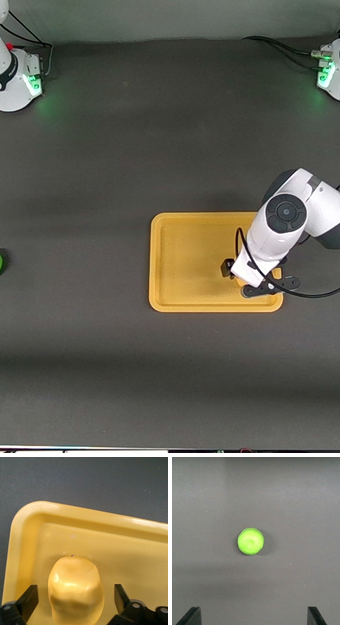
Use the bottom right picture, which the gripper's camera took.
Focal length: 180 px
teleop here, will the apple at pixel (250, 541) fit between the pads at 7 inches open? True or false?
True
